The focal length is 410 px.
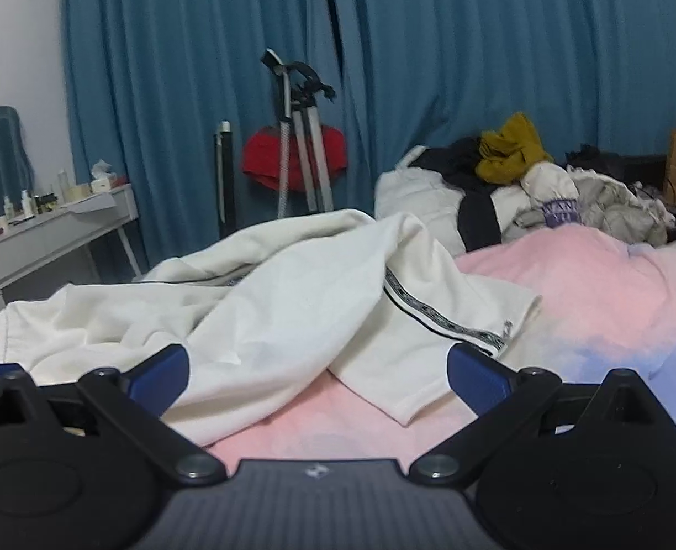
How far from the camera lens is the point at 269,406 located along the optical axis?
398 mm

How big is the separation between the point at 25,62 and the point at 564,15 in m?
2.47

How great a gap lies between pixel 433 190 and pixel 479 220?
0.726 ft

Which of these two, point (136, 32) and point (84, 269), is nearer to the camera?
point (136, 32)

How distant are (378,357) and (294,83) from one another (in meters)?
1.20

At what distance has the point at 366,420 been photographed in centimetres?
39.0

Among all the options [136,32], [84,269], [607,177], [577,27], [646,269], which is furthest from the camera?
[84,269]

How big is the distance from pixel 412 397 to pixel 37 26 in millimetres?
2346

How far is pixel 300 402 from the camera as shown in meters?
0.43

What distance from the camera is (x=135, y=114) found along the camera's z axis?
168.8cm

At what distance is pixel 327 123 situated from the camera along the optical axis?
158.7 cm

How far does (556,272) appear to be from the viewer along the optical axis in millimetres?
522

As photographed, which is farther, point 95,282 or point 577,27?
point 95,282

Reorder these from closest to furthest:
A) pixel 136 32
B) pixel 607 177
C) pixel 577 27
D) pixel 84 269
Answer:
1. pixel 607 177
2. pixel 577 27
3. pixel 136 32
4. pixel 84 269

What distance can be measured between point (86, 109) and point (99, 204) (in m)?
0.66

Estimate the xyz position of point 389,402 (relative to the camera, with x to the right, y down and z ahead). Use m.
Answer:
(0.051, 0.125, 0.390)

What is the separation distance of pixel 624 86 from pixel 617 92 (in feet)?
0.16

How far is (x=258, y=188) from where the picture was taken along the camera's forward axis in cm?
169.6

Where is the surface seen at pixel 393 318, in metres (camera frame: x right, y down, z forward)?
(0.073, 0.057, 0.534)

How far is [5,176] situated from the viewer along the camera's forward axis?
1.35 m

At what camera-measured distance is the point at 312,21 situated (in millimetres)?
1436

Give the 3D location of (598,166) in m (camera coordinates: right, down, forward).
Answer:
(0.875, -0.347, 1.133)

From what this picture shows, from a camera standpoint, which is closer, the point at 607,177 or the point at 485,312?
the point at 485,312
